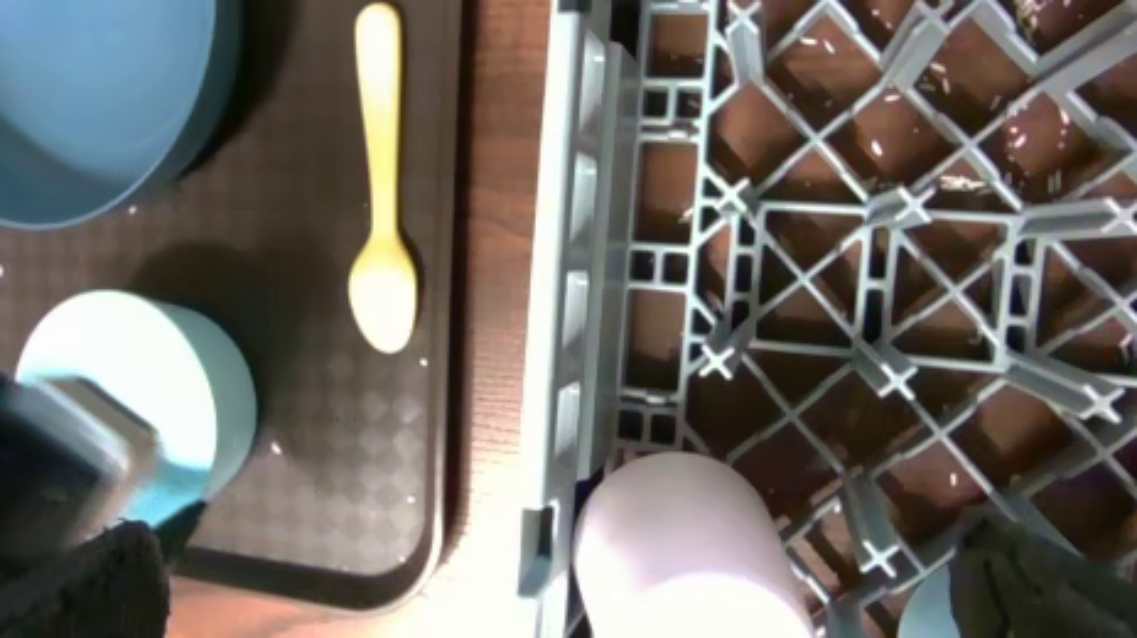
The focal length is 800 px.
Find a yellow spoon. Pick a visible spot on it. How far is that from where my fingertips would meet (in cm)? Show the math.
Where the fingertips would meet: at (540, 588), depth ~ 9.5 cm
Yellow spoon: at (384, 283), depth ~ 37.0 cm
Ahead = object depth - fingertip depth = 37.0 - 9.5 = 27.5 cm
Right of the fingertips ~ -7.3 cm
Down from the fingertips ~ -4.1 cm
Straight-line distance = sqrt(ahead**2 + right**2 + down**2) = sqrt(27.5**2 + (-7.3)**2 + (-4.1)**2) = 28.7 cm
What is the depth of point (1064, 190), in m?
0.292
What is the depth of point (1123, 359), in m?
0.286
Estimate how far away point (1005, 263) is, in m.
0.290
